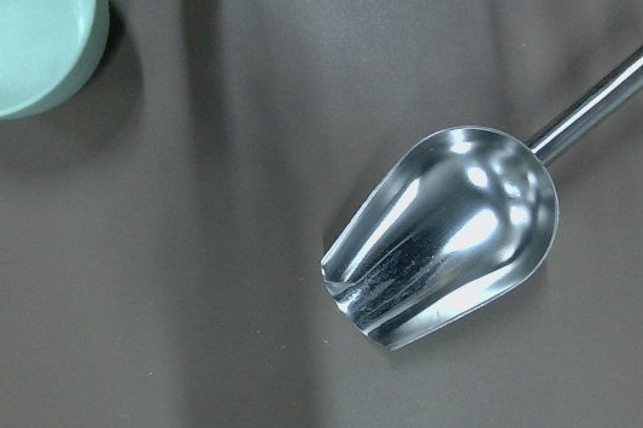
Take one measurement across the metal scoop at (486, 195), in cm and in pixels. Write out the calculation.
Actual size ≈ 20.3 cm
Edges: (357, 325), (610, 72)
Apparent size = √((610 − 357)² + (325 − 72)²) = 358 px
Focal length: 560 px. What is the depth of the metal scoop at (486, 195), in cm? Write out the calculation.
Depth = focal length × actual size ÷ apparent size = 560 × 20.3 ÷ 358 = 31.8 cm
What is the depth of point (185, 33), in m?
0.358
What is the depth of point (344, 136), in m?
0.353
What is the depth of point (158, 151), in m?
0.358
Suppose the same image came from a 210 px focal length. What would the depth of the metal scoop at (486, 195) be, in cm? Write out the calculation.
Depth = focal length × actual size ÷ apparent size = 210 × 20.3 ÷ 358 = 11.9 cm
